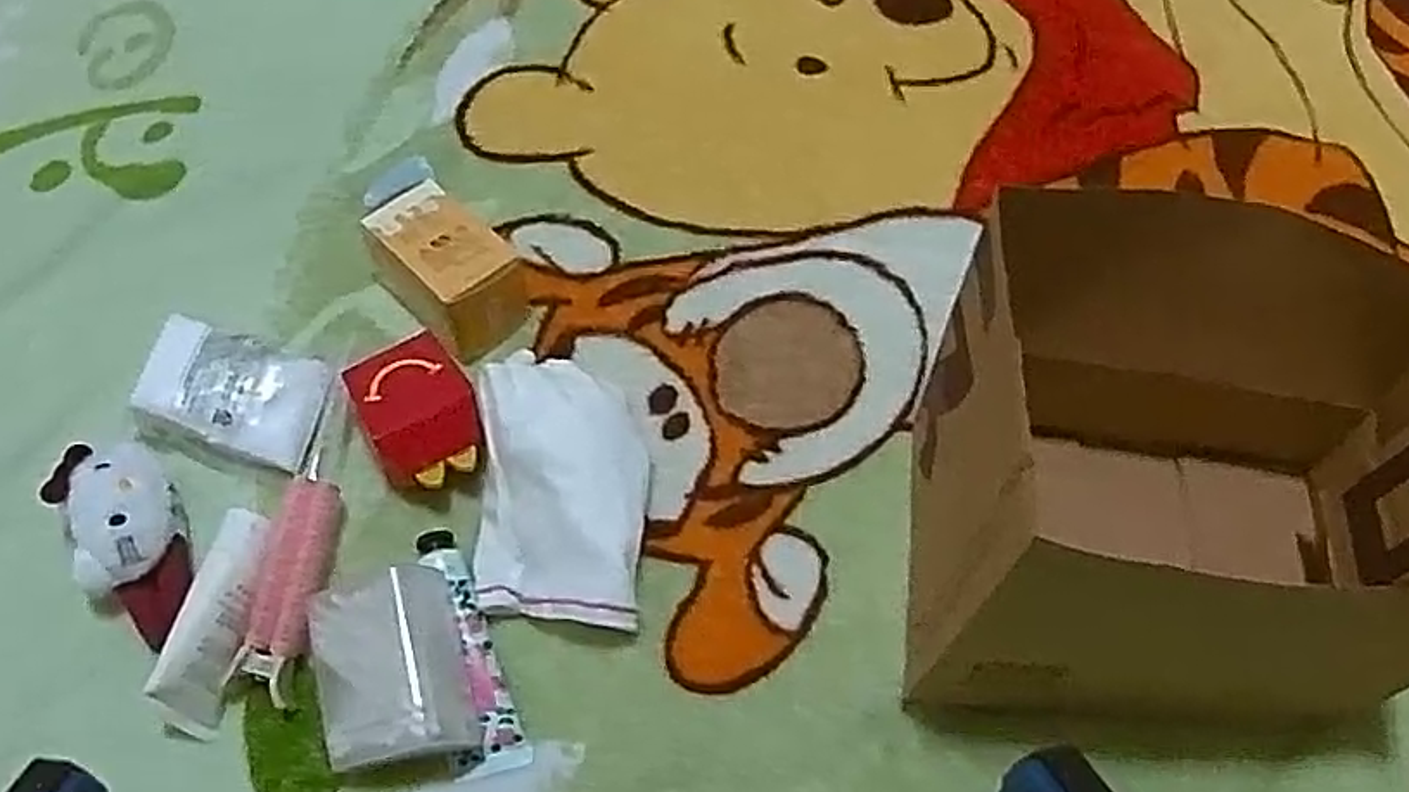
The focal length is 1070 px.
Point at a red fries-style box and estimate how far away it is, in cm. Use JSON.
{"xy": [415, 414], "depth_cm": 47.6}
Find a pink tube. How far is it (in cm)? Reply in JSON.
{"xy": [294, 561], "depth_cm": 47.4}
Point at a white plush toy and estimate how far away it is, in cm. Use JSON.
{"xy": [121, 509], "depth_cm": 46.7}
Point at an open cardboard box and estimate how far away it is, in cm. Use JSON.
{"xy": [1193, 578], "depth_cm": 28.5}
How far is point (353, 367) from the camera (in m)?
0.54
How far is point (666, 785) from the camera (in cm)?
43.2
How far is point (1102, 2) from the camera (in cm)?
60.8
